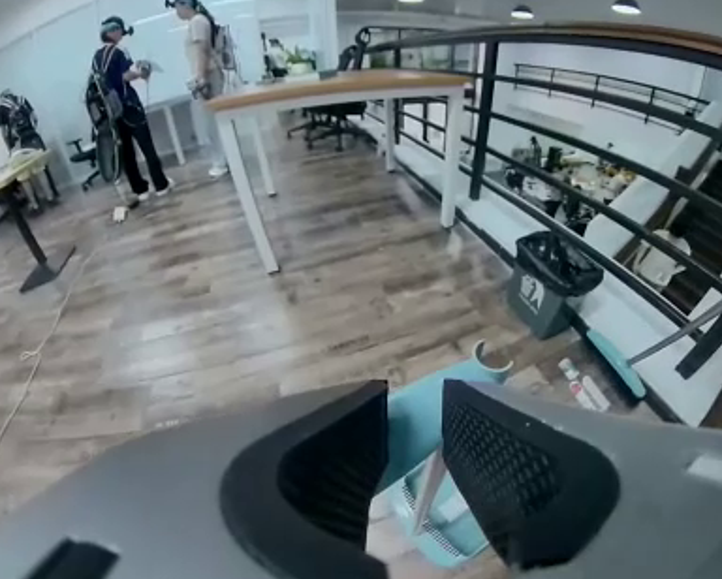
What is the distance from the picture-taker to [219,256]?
4.787 feet

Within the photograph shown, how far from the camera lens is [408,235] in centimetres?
141.1

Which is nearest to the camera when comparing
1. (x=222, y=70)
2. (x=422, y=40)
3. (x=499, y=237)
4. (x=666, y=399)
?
(x=666, y=399)

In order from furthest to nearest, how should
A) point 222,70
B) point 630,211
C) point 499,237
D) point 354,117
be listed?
point 354,117
point 630,211
point 222,70
point 499,237

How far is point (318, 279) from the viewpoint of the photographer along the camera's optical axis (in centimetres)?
125.4

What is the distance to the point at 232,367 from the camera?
0.979 metres

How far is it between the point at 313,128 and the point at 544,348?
10.681 feet

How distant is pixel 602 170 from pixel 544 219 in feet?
20.640

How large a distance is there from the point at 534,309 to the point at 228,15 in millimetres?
4571

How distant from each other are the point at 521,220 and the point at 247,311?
4.338ft

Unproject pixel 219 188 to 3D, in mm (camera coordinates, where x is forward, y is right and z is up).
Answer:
(2153, -1168, 765)

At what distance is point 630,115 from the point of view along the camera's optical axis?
3.359 m

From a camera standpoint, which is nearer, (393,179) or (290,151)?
(393,179)

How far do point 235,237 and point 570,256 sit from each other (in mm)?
1622

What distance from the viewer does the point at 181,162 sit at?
286.0cm

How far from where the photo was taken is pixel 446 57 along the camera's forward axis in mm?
5771

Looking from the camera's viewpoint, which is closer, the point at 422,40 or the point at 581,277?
the point at 581,277

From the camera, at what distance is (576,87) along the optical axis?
0.620 meters

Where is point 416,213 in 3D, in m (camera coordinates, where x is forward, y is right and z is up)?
(1.567, 0.312, 0.435)

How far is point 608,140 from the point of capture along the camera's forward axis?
401.6 cm

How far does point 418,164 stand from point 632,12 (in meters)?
5.056

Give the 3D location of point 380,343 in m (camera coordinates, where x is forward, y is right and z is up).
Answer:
(0.984, 0.065, -0.184)
